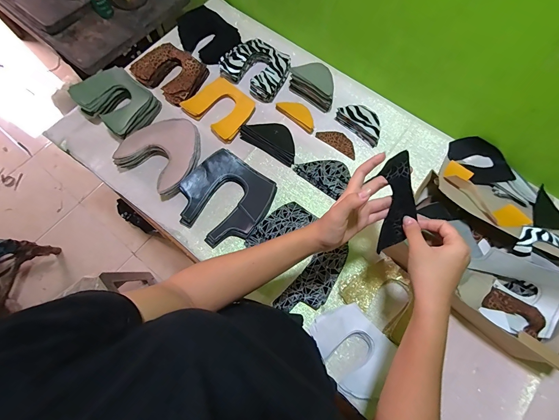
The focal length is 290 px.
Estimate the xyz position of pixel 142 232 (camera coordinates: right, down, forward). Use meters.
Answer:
(-0.672, 0.111, 1.419)

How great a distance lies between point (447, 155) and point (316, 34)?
17.24 inches

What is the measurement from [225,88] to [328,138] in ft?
0.948

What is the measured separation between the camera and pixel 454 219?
0.601m

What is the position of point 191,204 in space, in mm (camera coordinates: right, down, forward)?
(-189, -12, 627)

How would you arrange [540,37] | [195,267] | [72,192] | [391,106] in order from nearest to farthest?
[195,267], [540,37], [391,106], [72,192]

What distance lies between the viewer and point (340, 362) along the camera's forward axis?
1.794 feet

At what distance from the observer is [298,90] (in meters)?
0.731

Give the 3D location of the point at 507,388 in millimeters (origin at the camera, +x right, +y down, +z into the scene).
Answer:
(404, 315, 511)

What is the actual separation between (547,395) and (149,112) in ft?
3.217

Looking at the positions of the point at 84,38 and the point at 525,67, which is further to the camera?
the point at 84,38

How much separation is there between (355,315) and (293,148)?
0.375 meters

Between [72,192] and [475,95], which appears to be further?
[72,192]

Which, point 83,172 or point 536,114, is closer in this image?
point 536,114

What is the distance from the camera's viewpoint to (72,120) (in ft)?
2.320

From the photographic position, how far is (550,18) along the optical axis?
43.6cm

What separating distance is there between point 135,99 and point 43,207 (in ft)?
3.957

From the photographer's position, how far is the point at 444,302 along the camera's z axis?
33.0 cm

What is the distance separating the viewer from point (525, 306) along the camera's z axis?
527mm

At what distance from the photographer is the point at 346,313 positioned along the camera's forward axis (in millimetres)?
544

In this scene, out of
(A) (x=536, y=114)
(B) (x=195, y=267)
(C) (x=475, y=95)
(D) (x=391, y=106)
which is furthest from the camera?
(D) (x=391, y=106)

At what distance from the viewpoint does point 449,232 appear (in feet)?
1.160

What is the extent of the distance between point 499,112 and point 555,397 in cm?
52.8
